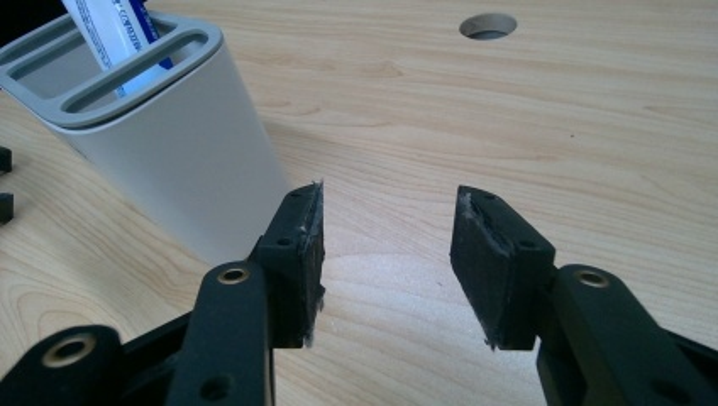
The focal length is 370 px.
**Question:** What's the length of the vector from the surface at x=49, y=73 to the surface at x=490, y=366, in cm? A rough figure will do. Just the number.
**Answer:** 27

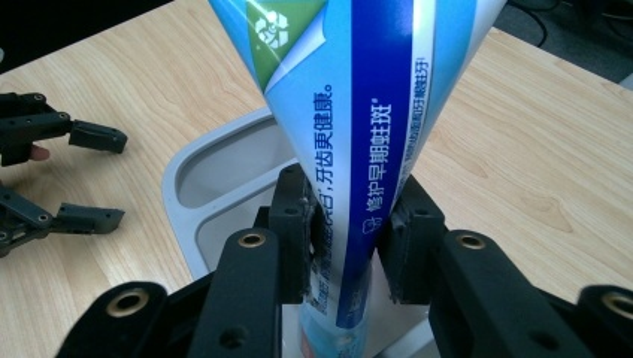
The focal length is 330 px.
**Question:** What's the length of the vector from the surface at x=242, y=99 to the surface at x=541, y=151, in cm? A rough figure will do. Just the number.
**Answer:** 27

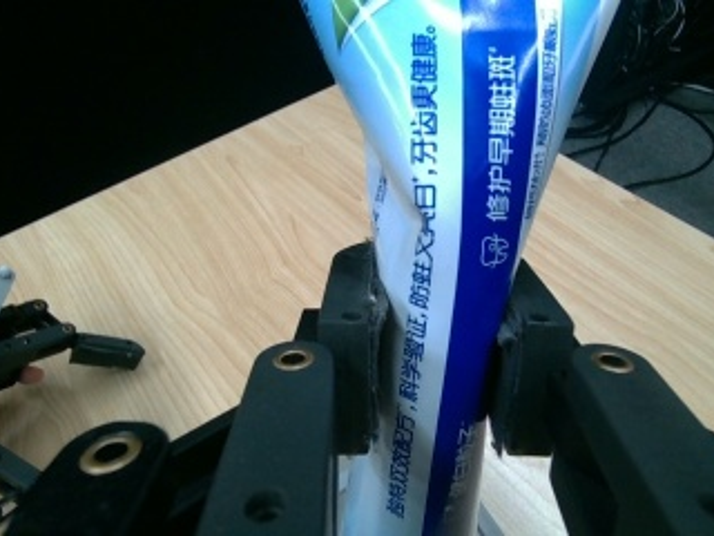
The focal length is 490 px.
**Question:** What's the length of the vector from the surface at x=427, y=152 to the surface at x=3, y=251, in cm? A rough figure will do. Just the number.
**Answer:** 46

